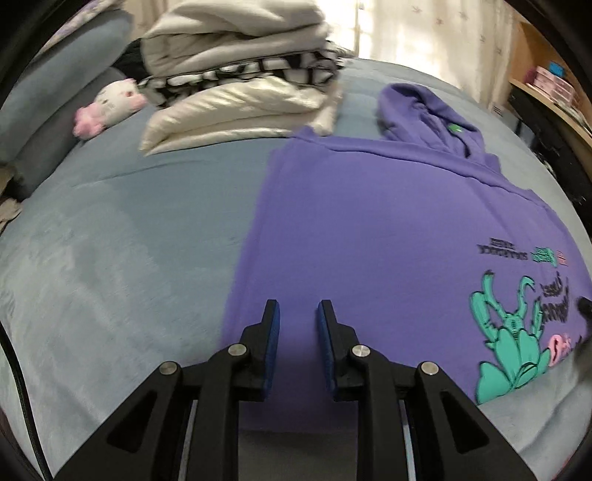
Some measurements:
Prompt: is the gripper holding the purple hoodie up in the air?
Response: no, the hoodie is lying on the bed.

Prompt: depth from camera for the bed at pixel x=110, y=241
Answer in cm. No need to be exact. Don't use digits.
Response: Seventeen centimetres

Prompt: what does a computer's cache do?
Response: it keeps frequently used data close at hand so it can be fetched faster.

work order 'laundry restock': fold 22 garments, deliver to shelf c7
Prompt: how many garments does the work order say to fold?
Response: the work order says to fold 22 garments.

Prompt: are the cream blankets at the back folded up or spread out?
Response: folded and stacked

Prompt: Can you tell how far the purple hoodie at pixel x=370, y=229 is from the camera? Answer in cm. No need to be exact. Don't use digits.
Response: Fifteen centimetres

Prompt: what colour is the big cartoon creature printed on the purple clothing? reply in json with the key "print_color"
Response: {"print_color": "green"}

